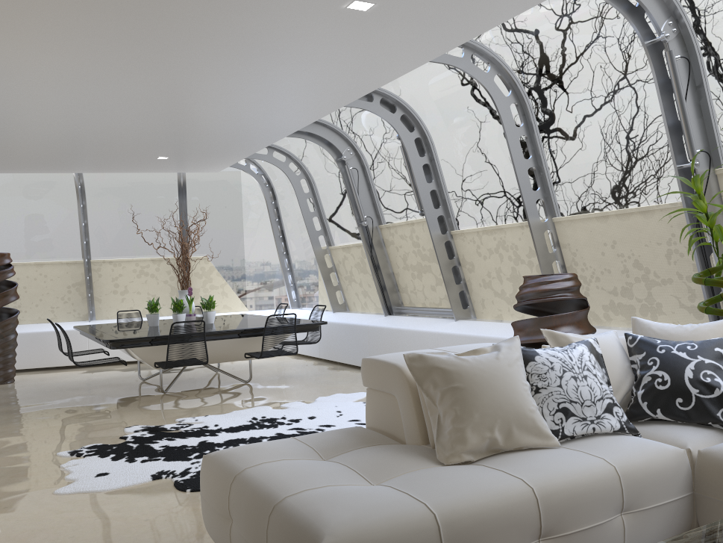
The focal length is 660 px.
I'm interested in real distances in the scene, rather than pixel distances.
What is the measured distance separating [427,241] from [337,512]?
5.76m

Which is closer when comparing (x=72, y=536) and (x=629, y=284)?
(x=72, y=536)

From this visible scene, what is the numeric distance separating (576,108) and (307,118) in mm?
2645

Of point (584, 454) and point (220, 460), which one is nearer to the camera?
point (584, 454)

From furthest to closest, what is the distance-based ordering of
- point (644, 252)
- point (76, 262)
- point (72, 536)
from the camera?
point (76, 262) → point (644, 252) → point (72, 536)

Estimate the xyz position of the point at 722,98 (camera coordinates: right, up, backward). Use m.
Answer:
(2.45, 1.17, -4.48)

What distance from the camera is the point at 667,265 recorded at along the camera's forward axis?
5189 mm

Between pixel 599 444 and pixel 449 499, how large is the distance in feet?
3.13

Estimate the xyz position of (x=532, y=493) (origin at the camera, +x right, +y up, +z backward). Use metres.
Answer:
(0.65, -0.84, -2.51)

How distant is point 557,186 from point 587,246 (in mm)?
606

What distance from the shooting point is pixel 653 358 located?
11.2ft

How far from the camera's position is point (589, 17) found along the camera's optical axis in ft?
16.0

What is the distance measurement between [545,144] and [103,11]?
378 centimetres

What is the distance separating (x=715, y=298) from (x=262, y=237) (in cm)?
1012

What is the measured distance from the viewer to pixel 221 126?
22.7 ft

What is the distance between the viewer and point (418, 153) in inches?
285

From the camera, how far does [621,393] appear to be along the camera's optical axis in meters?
3.41

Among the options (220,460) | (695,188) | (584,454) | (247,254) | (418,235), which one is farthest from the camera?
(247,254)

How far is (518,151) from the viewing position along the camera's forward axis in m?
5.92

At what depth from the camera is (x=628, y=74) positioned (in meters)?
5.01

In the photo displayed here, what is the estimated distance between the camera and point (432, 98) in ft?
22.3

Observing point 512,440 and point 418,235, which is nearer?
point 512,440

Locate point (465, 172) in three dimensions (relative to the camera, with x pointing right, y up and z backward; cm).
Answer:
(109, 104, -696)
